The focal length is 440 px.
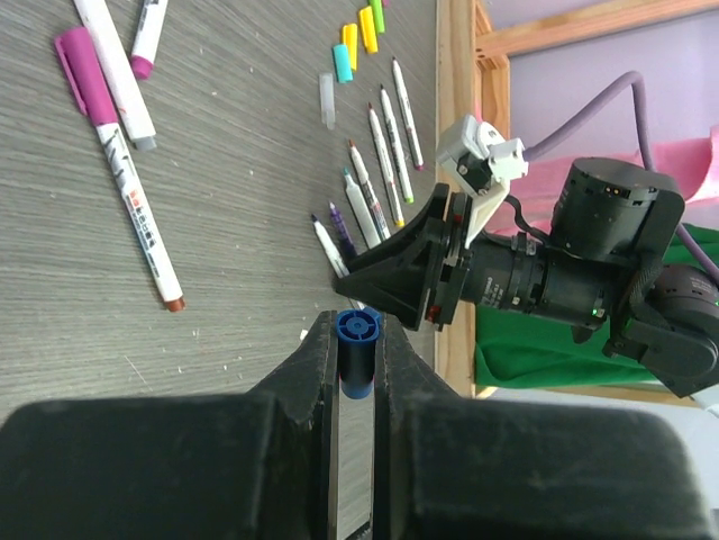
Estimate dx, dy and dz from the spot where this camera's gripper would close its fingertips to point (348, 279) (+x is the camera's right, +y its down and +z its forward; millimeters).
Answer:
(-7, -11, 220)

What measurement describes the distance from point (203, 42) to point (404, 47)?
0.318 meters

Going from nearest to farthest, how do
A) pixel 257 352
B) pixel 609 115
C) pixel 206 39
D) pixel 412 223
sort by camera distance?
pixel 206 39, pixel 257 352, pixel 412 223, pixel 609 115

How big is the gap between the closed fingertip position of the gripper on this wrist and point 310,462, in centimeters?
9.7

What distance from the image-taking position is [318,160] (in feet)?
1.206

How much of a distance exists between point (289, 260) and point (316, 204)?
2.32 inches

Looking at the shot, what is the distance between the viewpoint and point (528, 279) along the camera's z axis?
0.315m

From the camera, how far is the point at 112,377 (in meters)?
0.217

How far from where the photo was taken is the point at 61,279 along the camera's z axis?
0.197m

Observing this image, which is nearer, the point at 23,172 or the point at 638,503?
the point at 638,503

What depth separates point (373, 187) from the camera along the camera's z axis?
1.482 ft

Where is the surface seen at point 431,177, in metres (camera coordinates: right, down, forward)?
(0.097, -0.127, 0.593)

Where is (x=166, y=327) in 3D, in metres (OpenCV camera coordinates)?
(-0.107, 0.031, 0.244)

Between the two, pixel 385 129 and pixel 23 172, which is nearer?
pixel 23 172

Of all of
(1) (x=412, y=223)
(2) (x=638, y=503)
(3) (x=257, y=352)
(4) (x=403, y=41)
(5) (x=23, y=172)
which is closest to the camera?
(2) (x=638, y=503)

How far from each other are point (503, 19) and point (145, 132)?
2.472 feet

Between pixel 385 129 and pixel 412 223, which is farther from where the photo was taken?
pixel 385 129

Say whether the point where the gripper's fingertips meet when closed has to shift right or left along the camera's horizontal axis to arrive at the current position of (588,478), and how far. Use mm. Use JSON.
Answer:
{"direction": "right", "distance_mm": 18}

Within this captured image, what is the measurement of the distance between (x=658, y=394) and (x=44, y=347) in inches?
25.55

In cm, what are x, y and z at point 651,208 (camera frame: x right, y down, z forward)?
(18.1, -3.9, 27.0)

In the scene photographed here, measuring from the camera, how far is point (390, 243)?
1.207 feet

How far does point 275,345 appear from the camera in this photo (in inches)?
12.71

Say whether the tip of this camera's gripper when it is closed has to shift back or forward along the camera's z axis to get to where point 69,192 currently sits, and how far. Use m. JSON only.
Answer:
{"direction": "forward", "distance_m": 0.050}

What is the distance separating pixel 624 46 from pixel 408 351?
0.898 m

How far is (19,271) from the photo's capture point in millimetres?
183

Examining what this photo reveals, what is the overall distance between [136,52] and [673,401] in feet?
2.205

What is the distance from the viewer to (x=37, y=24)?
18.9cm
